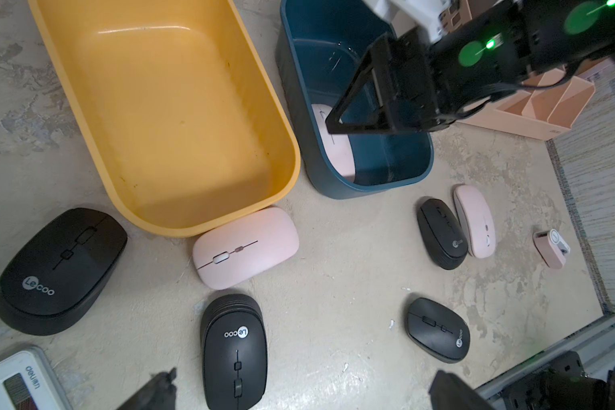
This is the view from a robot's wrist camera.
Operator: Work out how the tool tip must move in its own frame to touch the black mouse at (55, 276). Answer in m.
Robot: Using the gripper's own axes, the move from the fingertips to the black mouse at (55, 276) is 0.192 m to the left, 0.030 m down and 0.105 m forward.
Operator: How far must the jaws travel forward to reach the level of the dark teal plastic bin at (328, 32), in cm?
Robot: 39.2 cm or so.
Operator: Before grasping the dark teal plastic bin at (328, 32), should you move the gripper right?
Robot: yes
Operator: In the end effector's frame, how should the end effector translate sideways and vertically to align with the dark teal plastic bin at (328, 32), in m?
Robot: In the gripper's frame, pointing the fingers straight at the dark teal plastic bin at (328, 32) calls for a shift of 0.025 m to the right and 0.153 m up.
